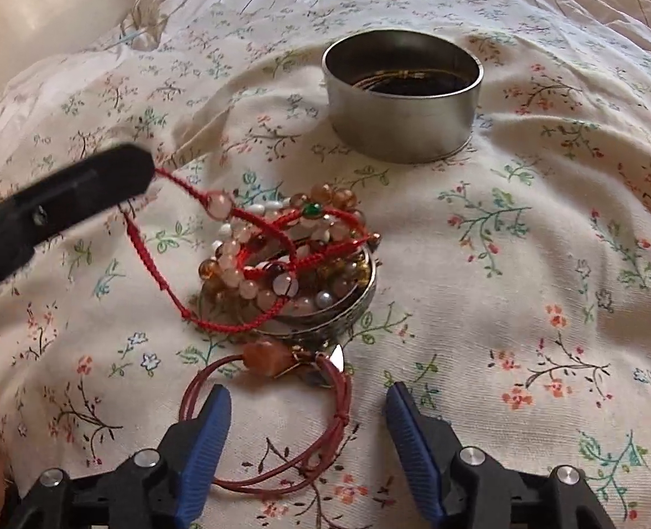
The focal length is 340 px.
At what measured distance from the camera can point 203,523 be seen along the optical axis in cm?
9.0

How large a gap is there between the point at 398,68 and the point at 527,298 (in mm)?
183

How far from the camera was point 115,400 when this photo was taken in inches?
4.56

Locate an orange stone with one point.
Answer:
(273, 361)

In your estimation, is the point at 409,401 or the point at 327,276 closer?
the point at 409,401

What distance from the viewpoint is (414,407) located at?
3.75 inches

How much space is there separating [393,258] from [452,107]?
0.093 meters

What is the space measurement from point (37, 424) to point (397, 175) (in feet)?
0.801

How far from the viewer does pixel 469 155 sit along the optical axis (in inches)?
7.55

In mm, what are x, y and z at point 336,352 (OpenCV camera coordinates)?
(5, 35, 134)

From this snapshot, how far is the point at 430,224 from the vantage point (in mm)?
160

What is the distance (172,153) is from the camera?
29.3cm

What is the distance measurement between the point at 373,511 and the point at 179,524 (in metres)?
0.059

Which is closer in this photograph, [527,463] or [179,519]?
[179,519]

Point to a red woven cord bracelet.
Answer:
(218, 206)

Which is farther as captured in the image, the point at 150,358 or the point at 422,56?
the point at 422,56

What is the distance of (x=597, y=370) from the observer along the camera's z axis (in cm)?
10.1

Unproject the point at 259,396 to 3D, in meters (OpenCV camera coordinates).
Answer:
(-0.026, 0.053, 0.128)

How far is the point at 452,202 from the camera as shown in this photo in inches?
6.34
